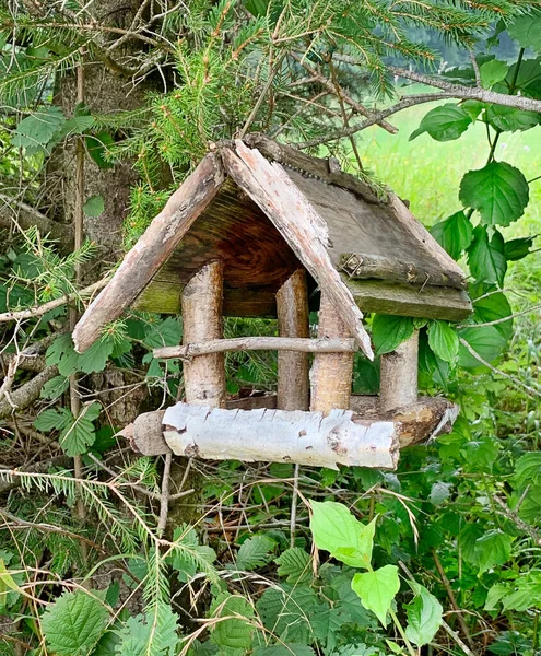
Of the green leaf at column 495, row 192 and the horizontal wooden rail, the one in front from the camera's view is the horizontal wooden rail.
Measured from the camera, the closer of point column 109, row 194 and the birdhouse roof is the birdhouse roof.
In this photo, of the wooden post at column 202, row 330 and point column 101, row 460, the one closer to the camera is the wooden post at column 202, row 330.
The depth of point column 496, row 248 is 1.44 meters.
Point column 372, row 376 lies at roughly 1.47 meters from the camera.
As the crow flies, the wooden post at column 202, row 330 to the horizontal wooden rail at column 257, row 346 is 0.09 meters.
